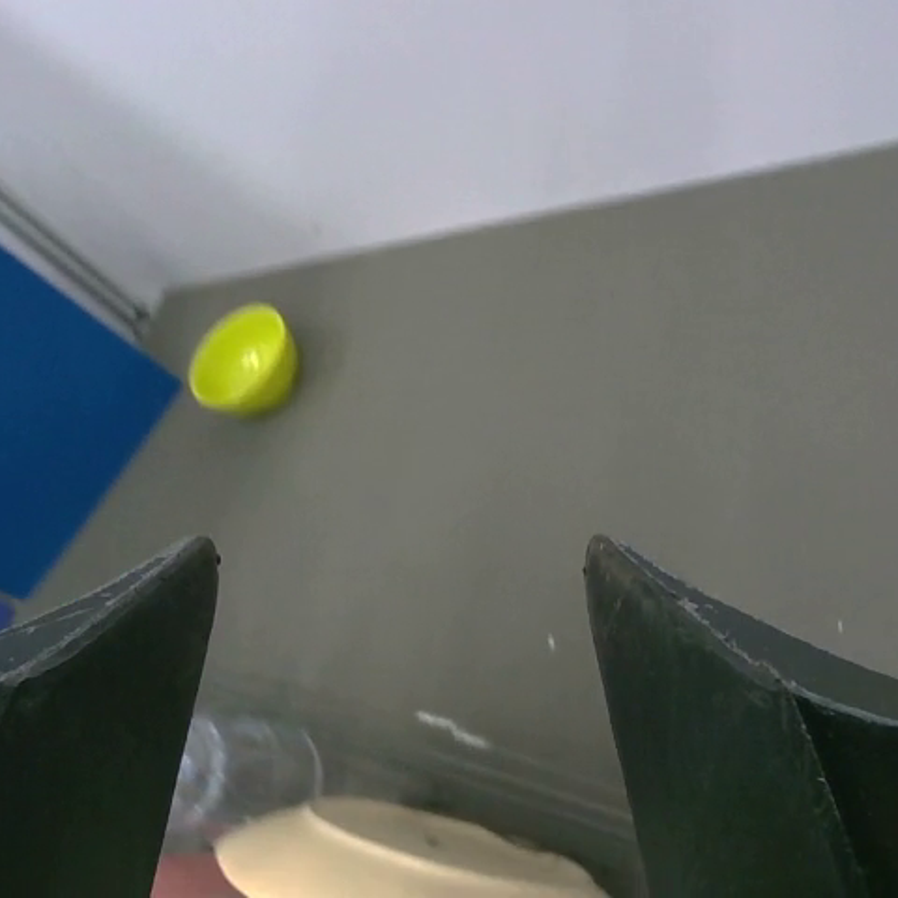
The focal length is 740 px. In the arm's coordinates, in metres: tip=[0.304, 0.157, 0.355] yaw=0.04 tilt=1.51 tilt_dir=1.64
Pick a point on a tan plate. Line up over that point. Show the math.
Tan plate: pixel (333, 846)
Going straight down, the gripper lands at: (693, 821)
Offset right in the picture ≈ -0.114 m
Offset up in the picture ≈ -0.026 m
Picture right, in the arm's axes = (cos(yaw), sin(yaw)) = (cos(0.04), sin(0.04)) = (0.999, 0.040)
Picture up, in the arm's axes = (-sin(yaw), cos(yaw)) = (-0.040, 0.999)
Move = offset right * picture right + offset up * picture up = -0.114 * (0.999, 0.040) + (-0.026) * (-0.040, 0.999) = (-0.113, -0.031) m
Target = tip + move = (0.304, 0.157) + (-0.113, -0.031) = (0.191, 0.126) m
Length of the move = sqrt((-0.113)^2 + (-0.031)^2) = 0.117 m
Lined up before moving (within 0.02 m)? 0.117 >= 0.02, so no
